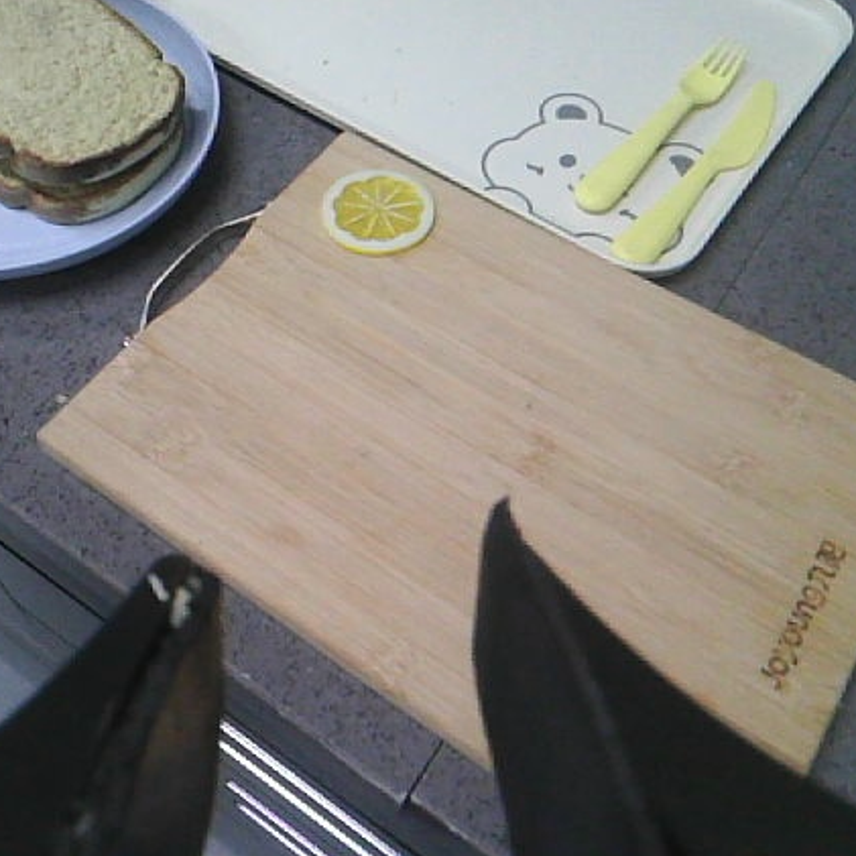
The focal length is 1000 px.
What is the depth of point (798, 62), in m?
0.596
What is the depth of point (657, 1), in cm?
63.0
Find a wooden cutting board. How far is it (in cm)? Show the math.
Location: (318, 423)
Edge pixels: (157, 320), (852, 662)
Apparent size = sqrt((852 - 157)^2 + (662 - 320)^2) = 775 px
True size: about 32.5 cm
Depth = focal length * true size / apparent size = 1000 * 32.5 / 775 = 41.9 cm
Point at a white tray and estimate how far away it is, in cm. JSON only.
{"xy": [495, 55], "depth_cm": 60.2}
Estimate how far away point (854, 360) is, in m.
0.483
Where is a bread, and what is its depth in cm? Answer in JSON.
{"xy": [47, 82], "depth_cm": 51.7}
